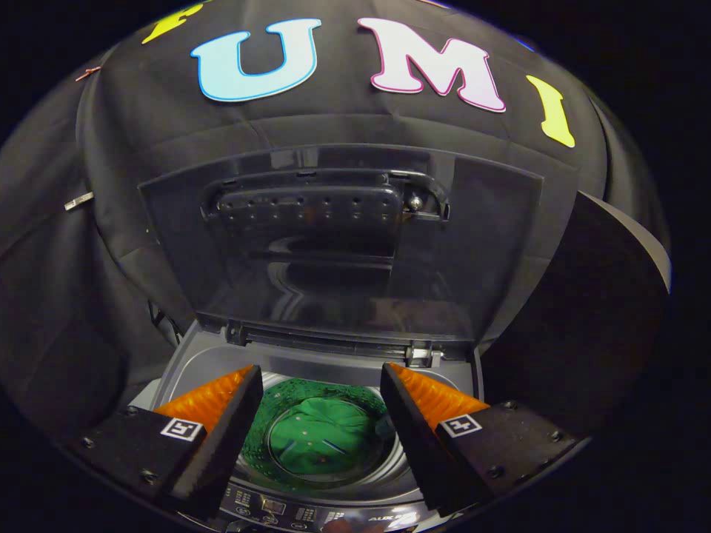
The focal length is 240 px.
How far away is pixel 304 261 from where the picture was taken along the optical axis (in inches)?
8.81

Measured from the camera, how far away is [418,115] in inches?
19.09

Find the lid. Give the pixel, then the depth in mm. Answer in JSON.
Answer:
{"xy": [346, 244], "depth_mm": 211}

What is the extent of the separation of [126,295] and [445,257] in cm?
114.5

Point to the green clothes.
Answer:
(324, 437)

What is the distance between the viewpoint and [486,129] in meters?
0.50

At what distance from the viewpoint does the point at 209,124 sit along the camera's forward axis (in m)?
0.46

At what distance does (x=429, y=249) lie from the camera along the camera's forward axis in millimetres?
211

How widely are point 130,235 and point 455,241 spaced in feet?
3.38

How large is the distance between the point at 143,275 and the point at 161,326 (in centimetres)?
42.4

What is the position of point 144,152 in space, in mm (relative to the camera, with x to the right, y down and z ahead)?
(-636, -434, 455)

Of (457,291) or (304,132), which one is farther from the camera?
(304,132)

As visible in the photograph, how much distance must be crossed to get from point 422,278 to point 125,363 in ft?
4.33

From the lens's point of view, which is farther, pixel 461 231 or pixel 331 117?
pixel 331 117

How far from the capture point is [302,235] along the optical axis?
207mm

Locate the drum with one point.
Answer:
[286,474]

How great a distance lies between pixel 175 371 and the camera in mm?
214

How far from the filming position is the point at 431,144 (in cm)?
53.6

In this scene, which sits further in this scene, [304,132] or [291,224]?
[304,132]

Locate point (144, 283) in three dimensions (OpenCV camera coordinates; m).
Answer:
(-0.878, 0.074, 0.736)

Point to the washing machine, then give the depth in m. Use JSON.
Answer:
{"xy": [190, 370], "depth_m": 0.227}

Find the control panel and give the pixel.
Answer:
(301, 512)
